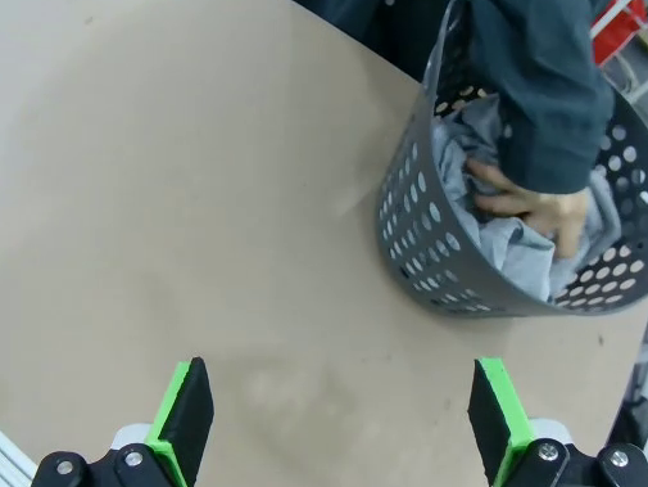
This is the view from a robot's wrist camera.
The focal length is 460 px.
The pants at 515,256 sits 36.3 centimetres from the camera.
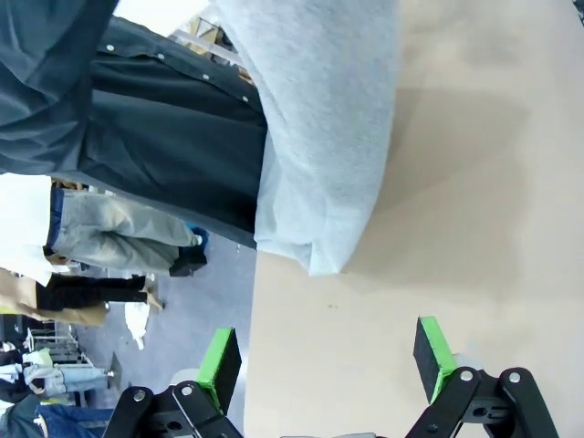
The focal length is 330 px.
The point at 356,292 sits 46.9 centimetres from the camera.
